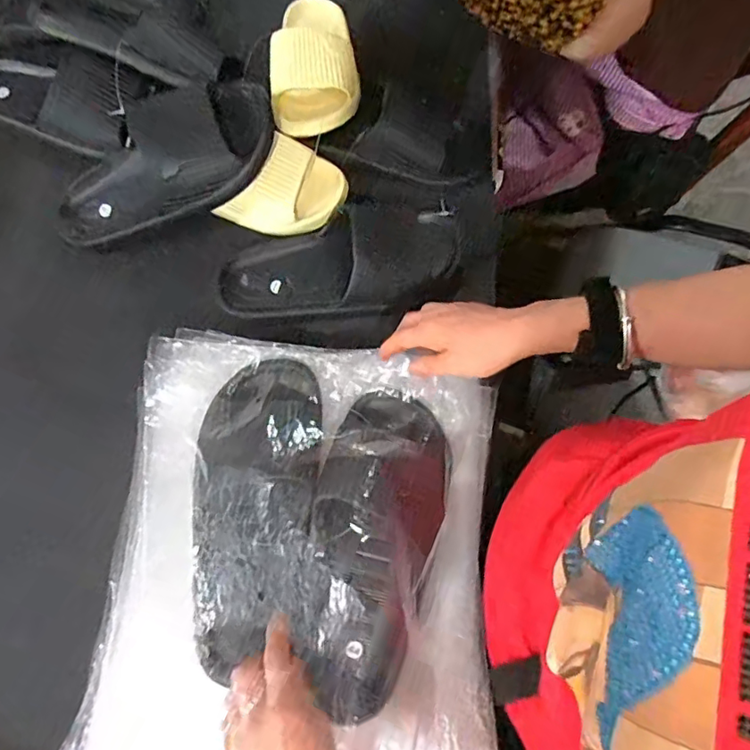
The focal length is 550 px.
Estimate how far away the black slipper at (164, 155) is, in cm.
59.2
